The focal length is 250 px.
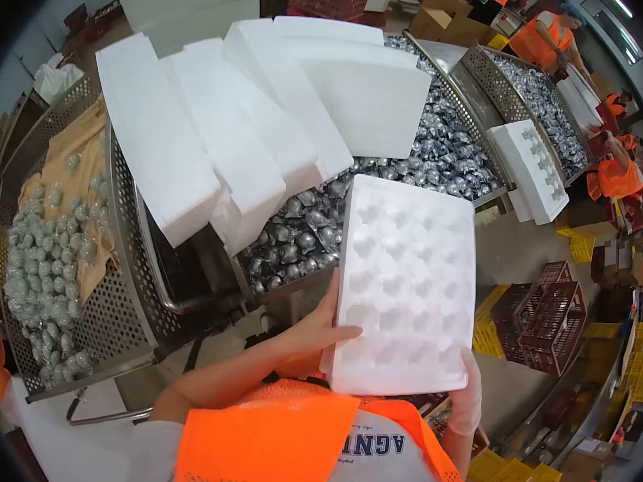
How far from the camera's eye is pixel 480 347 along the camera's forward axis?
4.304 feet

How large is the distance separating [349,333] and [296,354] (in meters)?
0.087

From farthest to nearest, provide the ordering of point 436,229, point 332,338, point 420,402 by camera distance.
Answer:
point 420,402 → point 436,229 → point 332,338

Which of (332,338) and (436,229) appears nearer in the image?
(332,338)

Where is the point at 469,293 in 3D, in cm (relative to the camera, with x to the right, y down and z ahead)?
(27.6, 9.8, 39.6)

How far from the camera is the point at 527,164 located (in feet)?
1.964

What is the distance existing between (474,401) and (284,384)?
1.147ft

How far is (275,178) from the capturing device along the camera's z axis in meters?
0.314

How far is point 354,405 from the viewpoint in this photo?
22.4 centimetres

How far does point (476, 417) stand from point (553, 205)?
783 mm

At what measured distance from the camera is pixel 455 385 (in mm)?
337

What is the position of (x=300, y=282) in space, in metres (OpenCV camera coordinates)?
(-0.047, 0.093, 0.555)

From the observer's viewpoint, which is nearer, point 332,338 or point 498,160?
point 332,338

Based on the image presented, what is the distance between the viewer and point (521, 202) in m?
0.666

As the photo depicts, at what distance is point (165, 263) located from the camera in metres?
0.518

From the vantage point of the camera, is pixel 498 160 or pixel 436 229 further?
pixel 498 160

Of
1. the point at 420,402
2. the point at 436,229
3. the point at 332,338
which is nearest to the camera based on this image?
the point at 332,338

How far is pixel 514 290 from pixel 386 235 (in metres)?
1.407

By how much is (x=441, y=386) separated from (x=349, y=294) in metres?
0.239

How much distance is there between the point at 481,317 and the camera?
1.306 meters

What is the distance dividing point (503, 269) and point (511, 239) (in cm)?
30.4

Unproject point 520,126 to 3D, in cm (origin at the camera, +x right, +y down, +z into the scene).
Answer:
(73.5, -44.3, 62.0)

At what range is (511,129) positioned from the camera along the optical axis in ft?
1.976
